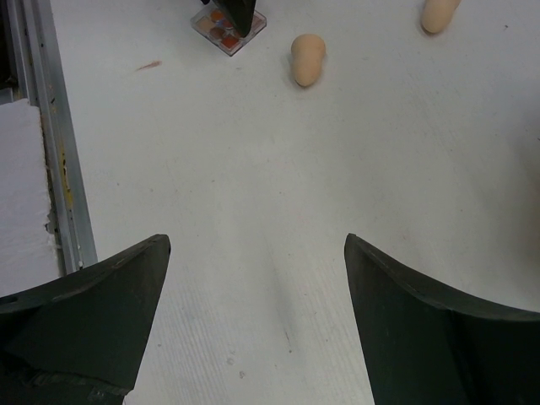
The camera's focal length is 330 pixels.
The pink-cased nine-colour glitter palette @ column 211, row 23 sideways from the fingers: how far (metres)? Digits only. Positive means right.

-0.070

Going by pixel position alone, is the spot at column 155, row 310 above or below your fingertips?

below

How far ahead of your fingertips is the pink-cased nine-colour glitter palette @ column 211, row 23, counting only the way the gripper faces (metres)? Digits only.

0.354

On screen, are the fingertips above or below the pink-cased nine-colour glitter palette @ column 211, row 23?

below

